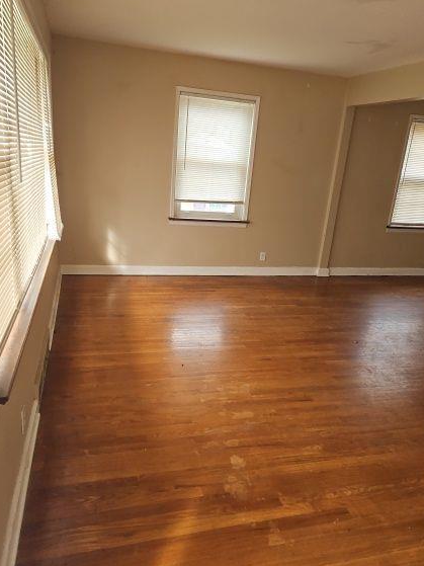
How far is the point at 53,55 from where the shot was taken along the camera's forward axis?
413 cm

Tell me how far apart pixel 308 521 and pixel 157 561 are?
0.68 meters

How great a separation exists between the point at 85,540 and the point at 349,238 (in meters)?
5.10

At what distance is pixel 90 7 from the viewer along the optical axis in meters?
3.22

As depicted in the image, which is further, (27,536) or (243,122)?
(243,122)

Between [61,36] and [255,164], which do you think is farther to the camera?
[255,164]

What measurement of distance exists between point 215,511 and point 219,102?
14.2 ft

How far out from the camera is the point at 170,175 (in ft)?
15.9

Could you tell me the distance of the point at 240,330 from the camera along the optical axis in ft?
12.3

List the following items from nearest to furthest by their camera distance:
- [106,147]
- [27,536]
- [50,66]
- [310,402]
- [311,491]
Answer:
[27,536]
[311,491]
[310,402]
[50,66]
[106,147]

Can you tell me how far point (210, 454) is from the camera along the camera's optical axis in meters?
2.14

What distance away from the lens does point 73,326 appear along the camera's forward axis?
3.51 metres

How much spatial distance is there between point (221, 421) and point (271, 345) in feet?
3.95

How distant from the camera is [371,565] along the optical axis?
1.61 m

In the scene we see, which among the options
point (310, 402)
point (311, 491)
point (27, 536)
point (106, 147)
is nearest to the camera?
point (27, 536)

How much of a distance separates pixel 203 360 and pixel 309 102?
11.9 ft

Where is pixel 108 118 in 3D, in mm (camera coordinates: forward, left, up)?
(4518, 1139, 1805)

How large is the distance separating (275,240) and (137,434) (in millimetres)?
3772

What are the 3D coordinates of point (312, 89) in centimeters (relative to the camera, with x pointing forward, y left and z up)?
(503, -122, 235)

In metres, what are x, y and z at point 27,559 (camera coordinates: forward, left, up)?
(1.49, 0.69, -1.03)

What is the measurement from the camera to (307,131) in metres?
5.18

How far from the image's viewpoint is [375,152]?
5.45m
